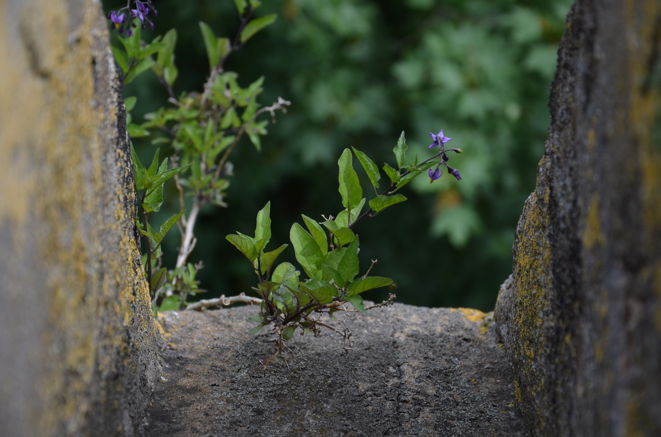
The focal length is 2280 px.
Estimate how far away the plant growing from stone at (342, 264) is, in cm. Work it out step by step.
Edge pixels: (250, 318), (456, 169)
Physical size ≈ 15.7 cm
Size in the image = √((456 − 250)² + (318 − 169)²) = 254 px
Depth = focal length × physical size / size in the image = 2280 × 15.7 / 254 = 140.9 cm
